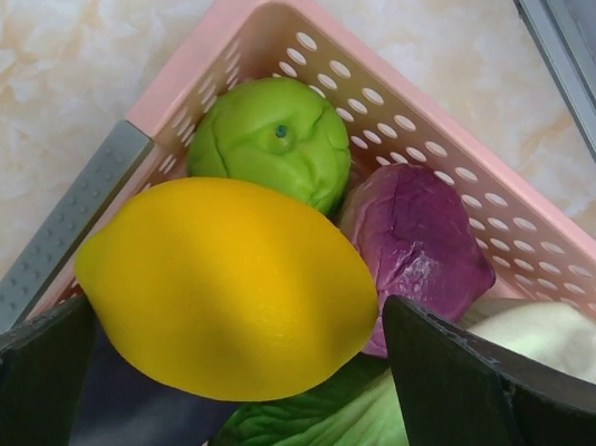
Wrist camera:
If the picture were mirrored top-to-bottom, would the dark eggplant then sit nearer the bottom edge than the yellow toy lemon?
no
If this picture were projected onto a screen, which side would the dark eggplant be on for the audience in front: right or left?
left
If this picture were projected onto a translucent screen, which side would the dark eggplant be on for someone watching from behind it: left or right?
right
